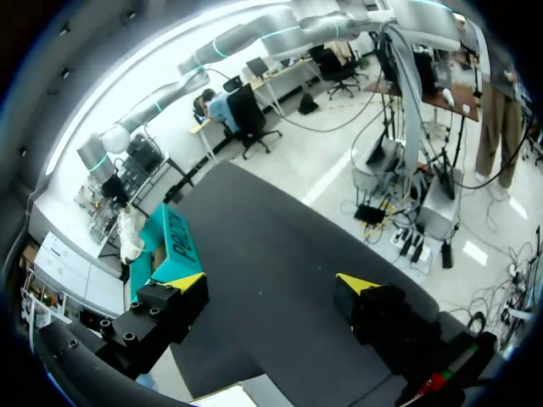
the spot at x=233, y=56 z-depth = 241cm
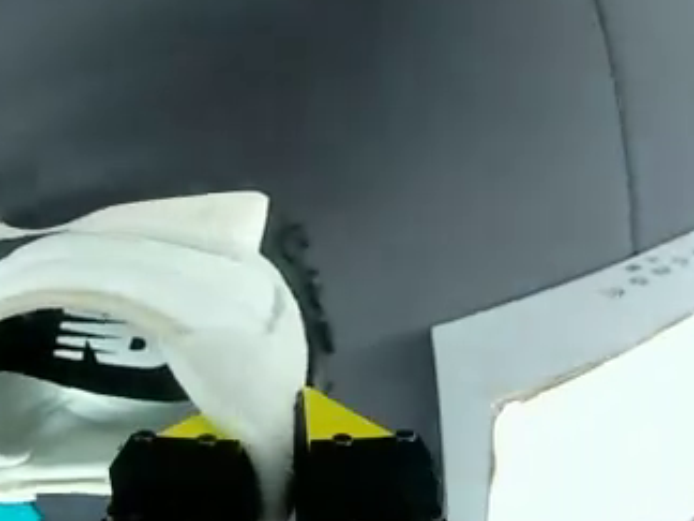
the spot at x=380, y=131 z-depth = 27cm
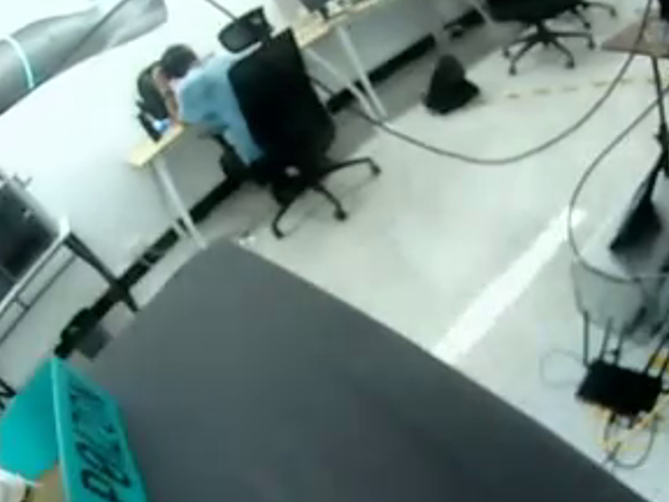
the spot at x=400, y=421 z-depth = 49cm
